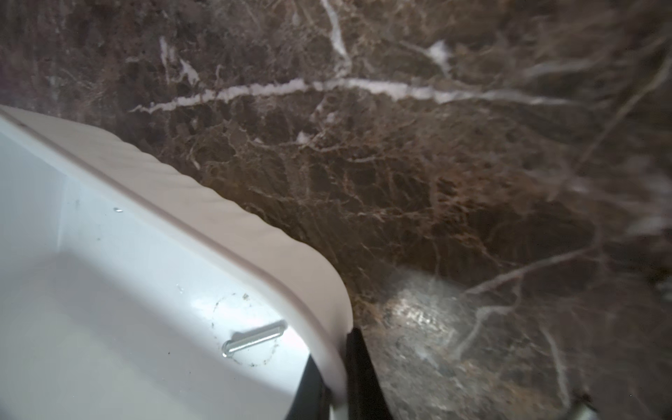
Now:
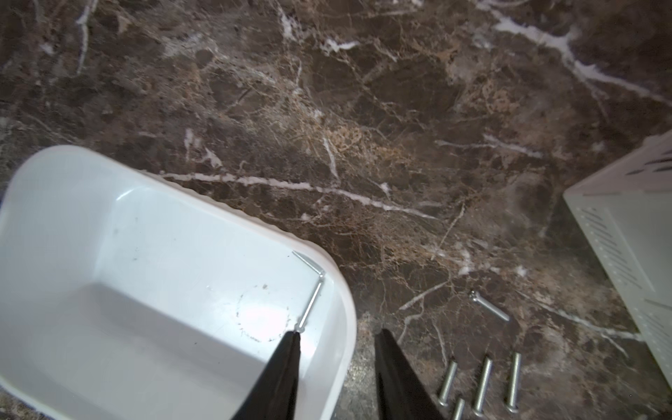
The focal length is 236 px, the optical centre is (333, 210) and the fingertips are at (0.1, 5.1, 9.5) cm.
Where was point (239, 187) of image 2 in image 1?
[220, 106]
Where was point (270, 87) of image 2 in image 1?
out of view
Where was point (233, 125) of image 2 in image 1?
[200, 12]
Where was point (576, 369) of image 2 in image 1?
out of view
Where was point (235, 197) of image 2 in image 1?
[218, 122]
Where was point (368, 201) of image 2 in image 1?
[404, 91]
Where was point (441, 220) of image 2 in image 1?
[586, 105]
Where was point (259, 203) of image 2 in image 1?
[244, 126]
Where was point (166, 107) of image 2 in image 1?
[138, 16]
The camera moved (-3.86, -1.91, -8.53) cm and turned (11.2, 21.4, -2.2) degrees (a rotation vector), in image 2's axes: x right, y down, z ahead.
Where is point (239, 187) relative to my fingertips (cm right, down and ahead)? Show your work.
Same point in image 1: (220, 106)
Lens distortion: small
With the camera's turn undone = (220, 106) rotated by (-11.2, -21.4, 2.2) degrees = (102, 129)
Disparity in x = 102 − 239 = -137 px
Pixels from centre = 102 − 333 = -231 px
Depth = (focal length × move right − pixels from centre × move ahead) ÷ disparity = (236 × (-3.86) − (-231) × (-8.53)) ÷ (-137) = (-910.96 − 1970.43) ÷ (-137) = -2881.39 ÷ (-137) = 21.0 cm
Right of the camera ≈ -8.4 cm
Down from the camera ≈ -1.9 cm
From the fingertips = (right, down, depth) − fingertips = (-8.4, -1.9, 21.0) − (0.1, 5.1, 9.5) = (-8.5, -7.0, 11.5) cm
Between the fingers? no
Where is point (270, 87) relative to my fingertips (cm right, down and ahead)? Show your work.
Same point in image 1: out of view, so can't triangulate
Estimated depth ≈ 20.5 cm
Right of the camera ≈ -5.5 cm
Down from the camera ≈ -10.0 cm
From the fingertips = (right, down, depth) − fingertips = (-5.5, -10.0, 20.5) − (0.1, 5.1, 9.5) = (-5.6, -15.1, 11.0) cm
Between the fingers? no
